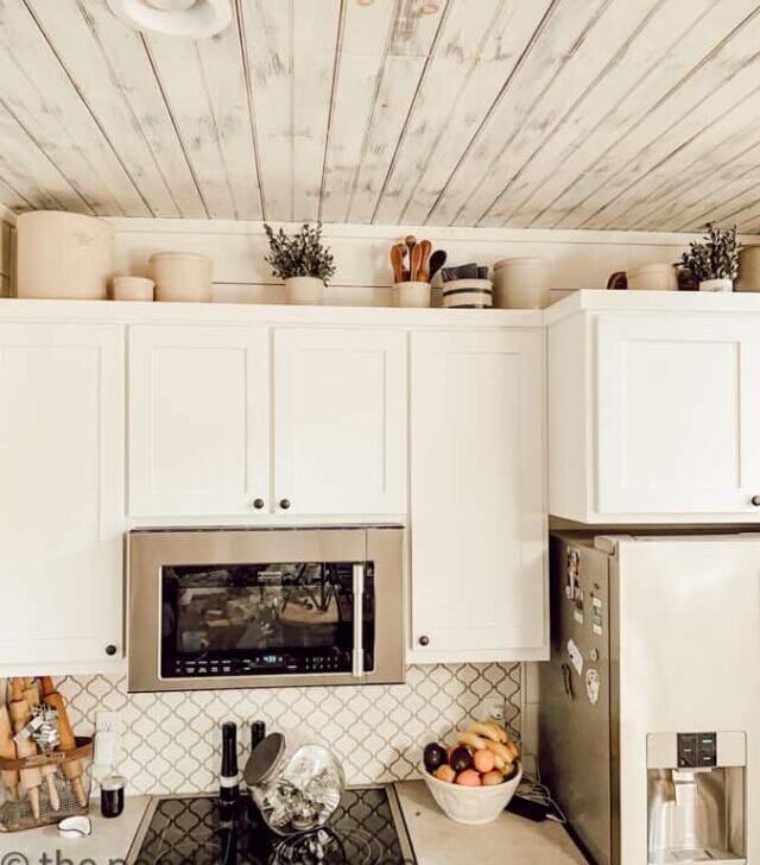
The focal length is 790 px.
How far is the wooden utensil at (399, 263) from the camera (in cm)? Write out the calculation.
Opposite edges: (398, 242), (398, 283)
Actual size ≈ 11.9 cm
Size in pixels = 283 − 242 = 41 px
Depth = focal length × actual size / size in pixels = 790 × 11.9 / 41 = 229.3 cm
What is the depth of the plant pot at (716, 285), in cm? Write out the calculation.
Opposite edges: (699, 285), (733, 285)
Actual size ≈ 8.9 cm
Size in pixels = 733 − 699 = 34 px
Depth = focal length × actual size / size in pixels = 790 × 8.9 / 34 = 206.8 cm
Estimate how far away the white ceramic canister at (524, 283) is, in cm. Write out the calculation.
Opposite edges: (493, 283), (548, 283)
Actual size ≈ 16.1 cm
Size in pixels = 548 − 493 = 55 px
Depth = focal length × actual size / size in pixels = 790 × 16.1 / 55 = 231.3 cm
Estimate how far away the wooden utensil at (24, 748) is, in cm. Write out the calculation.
Opposite edges: (35, 679), (34, 817)
Actual size ≈ 37.7 cm
Size in pixels = √((35 − 34)² + (817 − 679)²) = 138 px
Depth = focal length × actual size / size in pixels = 790 × 37.7 / 138 = 215.8 cm
